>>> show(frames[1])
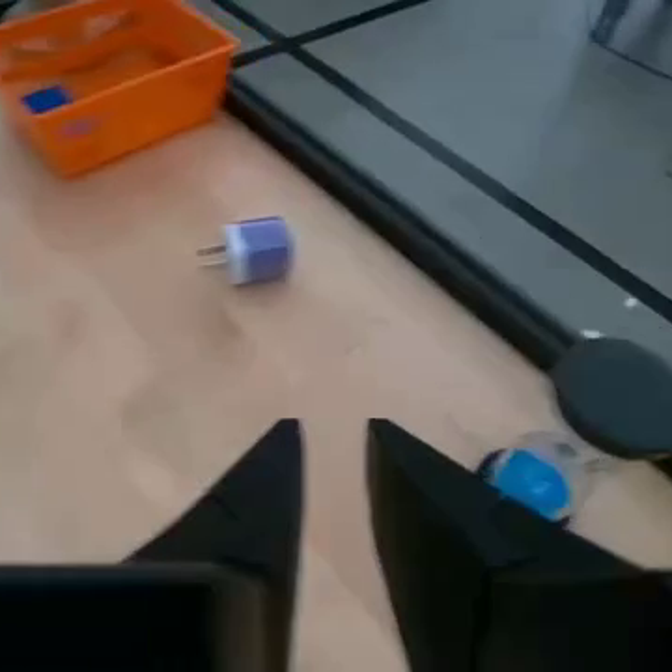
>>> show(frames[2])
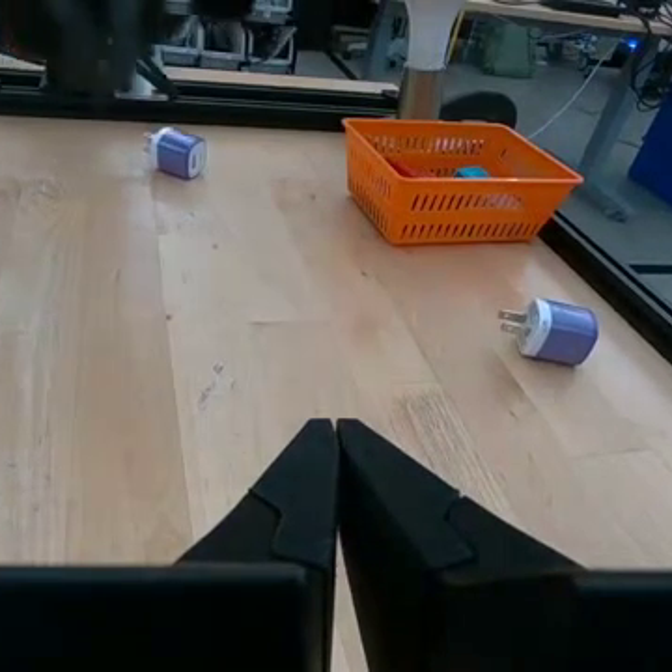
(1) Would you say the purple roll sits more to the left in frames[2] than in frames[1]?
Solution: no
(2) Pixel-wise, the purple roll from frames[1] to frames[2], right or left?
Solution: right
